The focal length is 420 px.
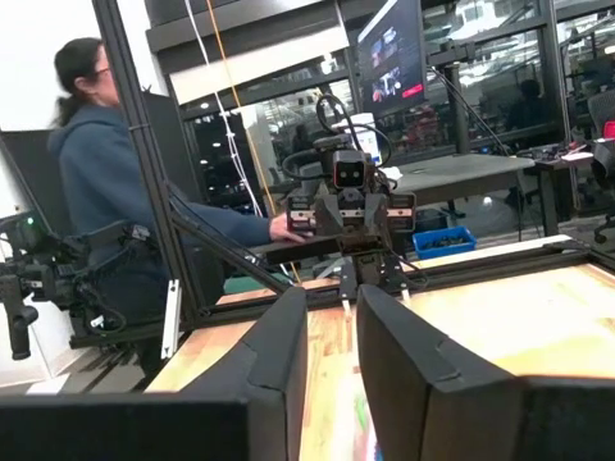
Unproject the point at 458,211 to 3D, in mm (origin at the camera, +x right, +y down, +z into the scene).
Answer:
(1261, -157, 3539)

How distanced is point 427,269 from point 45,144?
302.1cm

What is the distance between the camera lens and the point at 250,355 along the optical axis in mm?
67

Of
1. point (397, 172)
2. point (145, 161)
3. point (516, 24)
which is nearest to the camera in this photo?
point (145, 161)

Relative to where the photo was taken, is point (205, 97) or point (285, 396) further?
point (205, 97)

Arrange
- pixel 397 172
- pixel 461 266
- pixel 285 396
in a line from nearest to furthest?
pixel 285 396 < pixel 461 266 < pixel 397 172

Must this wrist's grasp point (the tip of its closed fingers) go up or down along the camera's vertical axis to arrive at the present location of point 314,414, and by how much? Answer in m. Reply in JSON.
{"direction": "down", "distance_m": 0.192}

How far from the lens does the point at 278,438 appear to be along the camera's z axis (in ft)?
0.167

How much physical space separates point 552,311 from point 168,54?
3893mm

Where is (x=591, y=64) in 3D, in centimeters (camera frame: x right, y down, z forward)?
(222.5, -130.4, 332.1)

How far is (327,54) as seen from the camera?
345.5 cm

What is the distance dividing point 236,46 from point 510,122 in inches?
94.50

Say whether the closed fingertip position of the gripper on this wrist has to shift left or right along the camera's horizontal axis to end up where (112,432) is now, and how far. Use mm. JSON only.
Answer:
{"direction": "left", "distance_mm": 22}

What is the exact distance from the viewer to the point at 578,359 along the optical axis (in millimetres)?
471

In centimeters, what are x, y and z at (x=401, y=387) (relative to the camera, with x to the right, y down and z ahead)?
(1.6, 2.6, 7.1)

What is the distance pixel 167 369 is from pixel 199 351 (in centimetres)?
6.4

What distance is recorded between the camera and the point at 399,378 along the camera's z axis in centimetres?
7.2

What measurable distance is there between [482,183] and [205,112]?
3149mm

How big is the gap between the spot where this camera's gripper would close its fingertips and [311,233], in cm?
50.2

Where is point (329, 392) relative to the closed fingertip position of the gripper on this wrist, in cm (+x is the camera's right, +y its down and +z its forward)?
(2.1, 18.0, 40.0)

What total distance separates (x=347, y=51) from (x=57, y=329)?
3143mm

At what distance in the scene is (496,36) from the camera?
3.439 meters

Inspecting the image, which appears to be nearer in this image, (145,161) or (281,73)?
(145,161)

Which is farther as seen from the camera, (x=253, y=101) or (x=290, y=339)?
(x=253, y=101)

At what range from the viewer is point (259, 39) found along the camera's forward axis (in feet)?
11.432

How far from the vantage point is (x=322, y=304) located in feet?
2.568

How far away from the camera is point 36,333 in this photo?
2.794 meters
